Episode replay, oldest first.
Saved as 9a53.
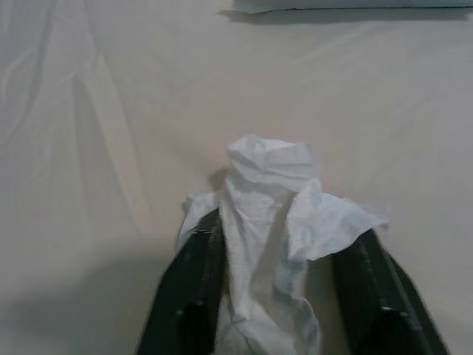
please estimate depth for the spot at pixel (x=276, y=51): 155 mm.
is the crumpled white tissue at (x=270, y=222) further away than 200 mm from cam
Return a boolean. False
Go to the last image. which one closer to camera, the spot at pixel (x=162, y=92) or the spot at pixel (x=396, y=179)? The spot at pixel (x=396, y=179).
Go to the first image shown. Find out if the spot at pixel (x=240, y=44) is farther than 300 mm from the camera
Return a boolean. False
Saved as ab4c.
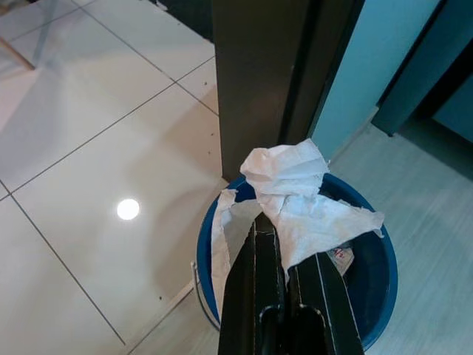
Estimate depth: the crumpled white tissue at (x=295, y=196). 90 mm.
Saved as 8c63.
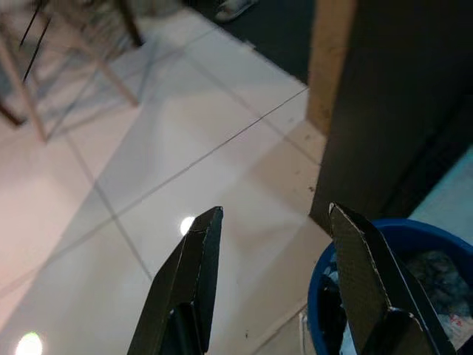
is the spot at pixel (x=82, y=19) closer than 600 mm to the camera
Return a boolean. False
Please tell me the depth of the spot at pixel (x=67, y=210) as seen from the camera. 900 mm.
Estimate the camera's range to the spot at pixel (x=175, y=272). 75 mm.
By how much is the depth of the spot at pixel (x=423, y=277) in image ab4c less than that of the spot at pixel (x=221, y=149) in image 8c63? 236 mm.
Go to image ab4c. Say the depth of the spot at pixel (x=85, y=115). 909 mm.
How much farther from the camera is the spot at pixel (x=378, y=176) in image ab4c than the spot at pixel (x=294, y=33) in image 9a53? 695 mm.
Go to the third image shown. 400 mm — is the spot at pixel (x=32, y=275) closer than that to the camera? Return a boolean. False
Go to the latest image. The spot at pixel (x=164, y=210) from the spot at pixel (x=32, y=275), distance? 381 mm.
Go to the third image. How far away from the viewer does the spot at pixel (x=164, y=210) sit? 873 mm.
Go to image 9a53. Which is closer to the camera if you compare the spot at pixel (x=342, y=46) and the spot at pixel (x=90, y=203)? The spot at pixel (x=90, y=203).
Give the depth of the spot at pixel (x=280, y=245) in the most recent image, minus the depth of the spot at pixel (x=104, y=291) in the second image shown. 106 mm.
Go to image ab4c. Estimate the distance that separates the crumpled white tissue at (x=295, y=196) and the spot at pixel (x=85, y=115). 969 mm.
